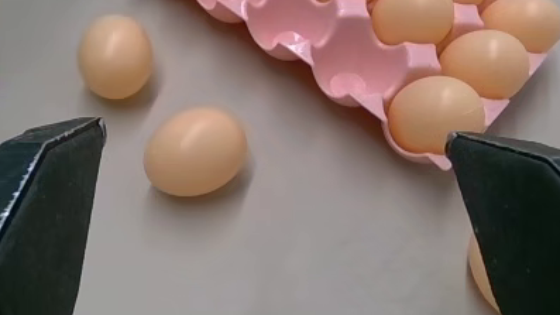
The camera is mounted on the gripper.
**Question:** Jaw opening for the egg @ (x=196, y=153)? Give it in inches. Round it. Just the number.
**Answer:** 2

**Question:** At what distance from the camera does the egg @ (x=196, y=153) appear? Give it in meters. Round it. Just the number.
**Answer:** 0.24

